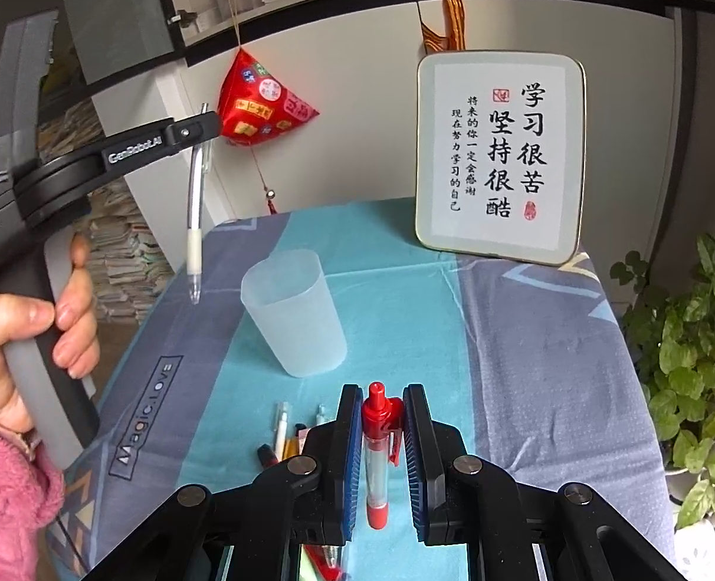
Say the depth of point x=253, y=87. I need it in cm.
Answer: ~56.5 cm.
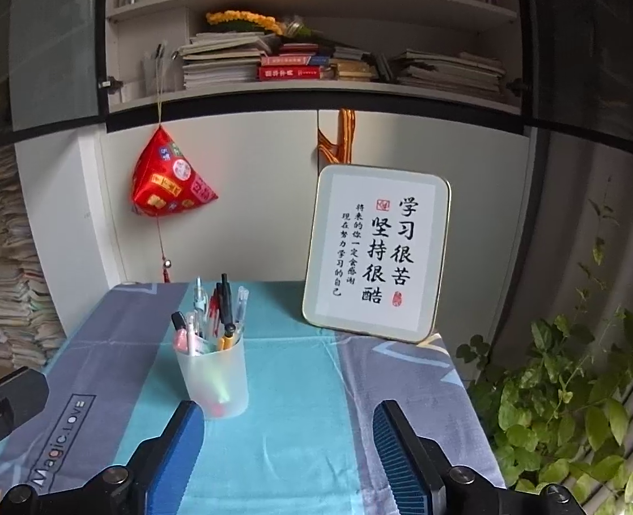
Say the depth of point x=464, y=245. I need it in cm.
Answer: ~84.3 cm.
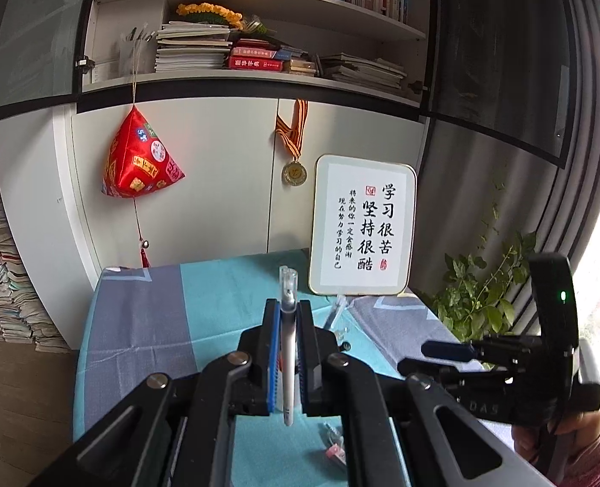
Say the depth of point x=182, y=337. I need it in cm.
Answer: ~33.3 cm.
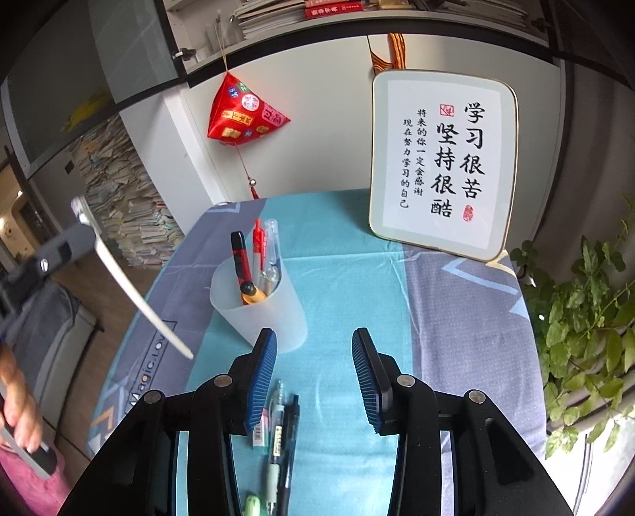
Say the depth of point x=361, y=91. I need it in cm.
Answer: ~45.2 cm.
